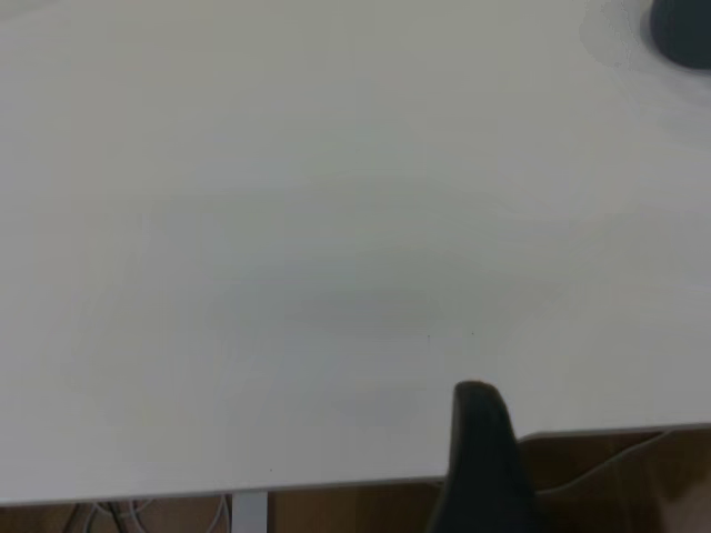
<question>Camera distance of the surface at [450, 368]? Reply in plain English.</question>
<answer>The surface at [450, 368] sits 0.470 metres from the camera.</answer>
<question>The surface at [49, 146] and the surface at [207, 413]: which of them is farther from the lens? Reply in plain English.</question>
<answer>Of the surface at [49, 146] and the surface at [207, 413], the camera is farther from the surface at [49, 146].</answer>
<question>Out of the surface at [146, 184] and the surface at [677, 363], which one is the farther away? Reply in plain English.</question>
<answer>Of the surface at [146, 184] and the surface at [677, 363], the one sitting further away is the surface at [146, 184].</answer>
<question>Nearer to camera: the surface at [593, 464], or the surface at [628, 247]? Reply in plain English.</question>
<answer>Looking at the surface at [593, 464] and the surface at [628, 247], the camera sits closer to the surface at [628, 247].</answer>
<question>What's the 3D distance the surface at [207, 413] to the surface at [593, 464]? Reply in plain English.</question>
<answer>As the crow flies, the surface at [207, 413] to the surface at [593, 464] is 0.992 metres.</answer>
